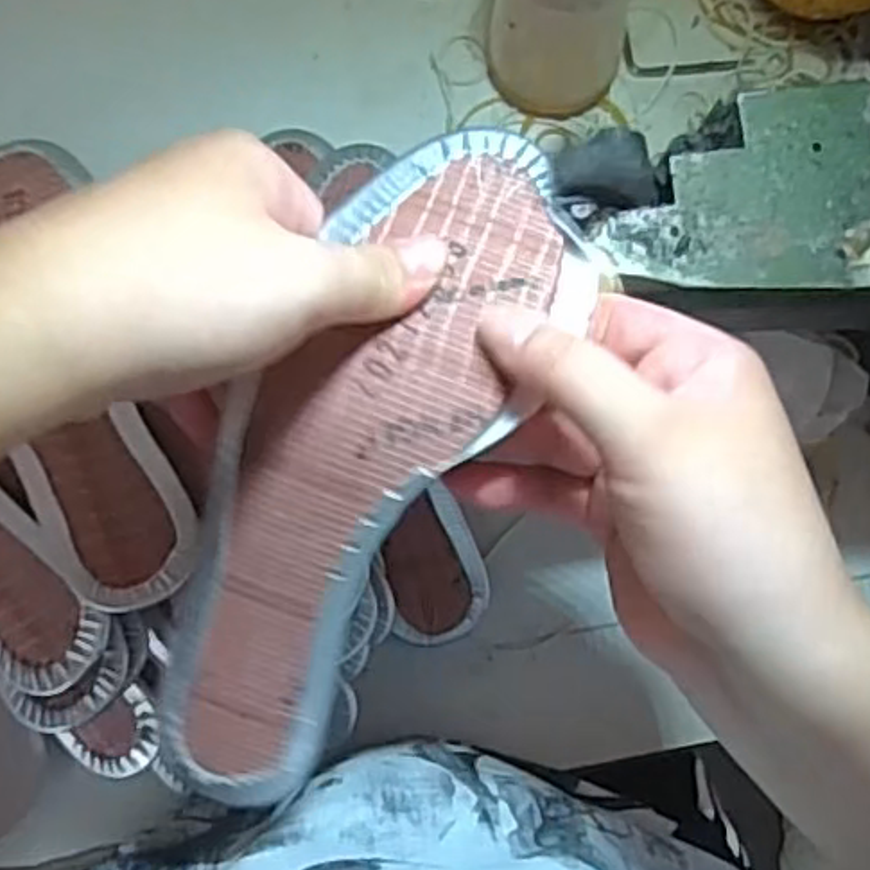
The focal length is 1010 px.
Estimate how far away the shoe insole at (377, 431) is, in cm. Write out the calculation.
Edges: (535, 148), (161, 760)
Physical size ≈ 22.1 cm
Size in the image = √((535 - 161)² + (760 - 148)²) = 717 px
Distance from the camera = focal length × physical size / size in the image = 1010 × 22.1 / 717 = 31.1 cm
